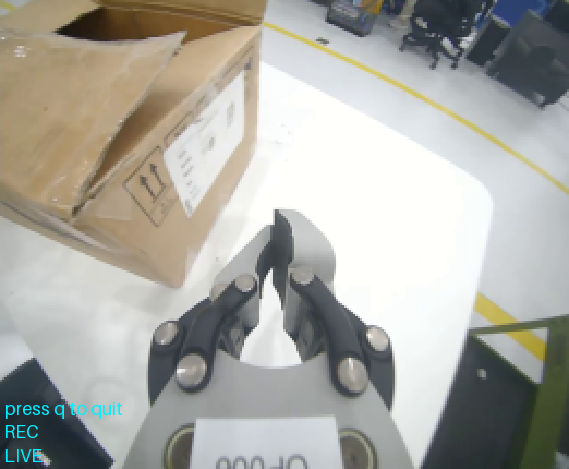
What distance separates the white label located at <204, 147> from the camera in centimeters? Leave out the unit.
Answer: 18.4
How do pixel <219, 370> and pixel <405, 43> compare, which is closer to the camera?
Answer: pixel <219, 370>
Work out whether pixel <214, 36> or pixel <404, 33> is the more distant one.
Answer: pixel <404, 33>
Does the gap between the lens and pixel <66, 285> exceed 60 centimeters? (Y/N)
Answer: N.
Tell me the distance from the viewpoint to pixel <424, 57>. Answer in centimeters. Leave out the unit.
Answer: 204.9
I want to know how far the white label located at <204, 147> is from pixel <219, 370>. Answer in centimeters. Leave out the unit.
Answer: 17.3
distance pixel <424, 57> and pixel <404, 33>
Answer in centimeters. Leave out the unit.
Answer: 54.6
